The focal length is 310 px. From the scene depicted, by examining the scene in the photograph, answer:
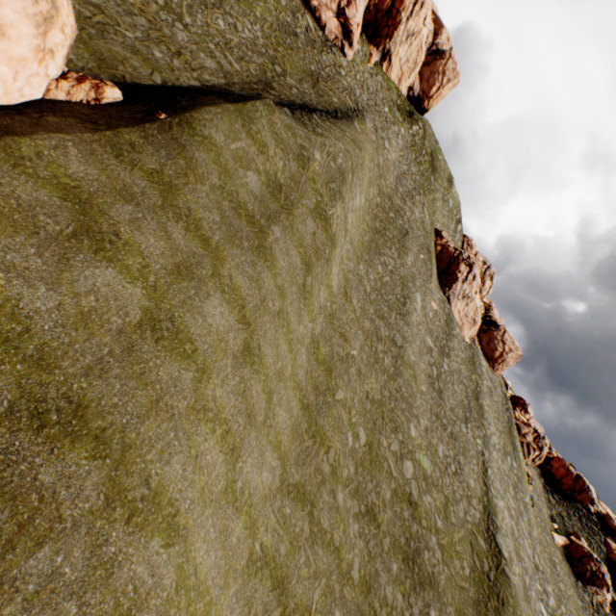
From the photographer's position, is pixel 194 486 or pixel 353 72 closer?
pixel 194 486

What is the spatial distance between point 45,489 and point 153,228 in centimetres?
766

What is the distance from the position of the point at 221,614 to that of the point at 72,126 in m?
17.0

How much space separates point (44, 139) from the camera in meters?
9.39

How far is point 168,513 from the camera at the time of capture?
8.30 metres

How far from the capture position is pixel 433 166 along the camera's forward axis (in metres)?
55.1

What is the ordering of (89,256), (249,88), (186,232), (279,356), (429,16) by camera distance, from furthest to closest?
(429,16), (249,88), (279,356), (186,232), (89,256)

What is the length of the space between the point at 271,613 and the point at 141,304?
1292cm

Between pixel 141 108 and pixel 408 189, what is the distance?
3988 centimetres

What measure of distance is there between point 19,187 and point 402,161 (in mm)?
48049

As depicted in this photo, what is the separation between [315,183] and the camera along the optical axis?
19.6 metres

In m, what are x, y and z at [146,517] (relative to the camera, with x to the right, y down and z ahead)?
(-4.09, 5.32, 7.82)

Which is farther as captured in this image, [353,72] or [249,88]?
[353,72]

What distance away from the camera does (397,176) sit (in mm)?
43562

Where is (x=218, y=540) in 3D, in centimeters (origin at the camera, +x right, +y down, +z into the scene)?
(-295, 761, 1009)

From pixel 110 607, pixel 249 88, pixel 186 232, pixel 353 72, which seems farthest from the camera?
pixel 353 72

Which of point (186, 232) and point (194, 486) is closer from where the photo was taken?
point (194, 486)

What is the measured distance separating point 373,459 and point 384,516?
3.28m

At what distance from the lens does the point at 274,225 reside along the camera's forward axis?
1580 centimetres

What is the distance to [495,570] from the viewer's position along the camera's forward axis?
24688mm

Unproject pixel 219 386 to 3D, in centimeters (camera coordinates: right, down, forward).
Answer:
(-317, 282, 1108)

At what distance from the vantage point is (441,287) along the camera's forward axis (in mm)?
45469

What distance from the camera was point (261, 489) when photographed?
42.4 feet
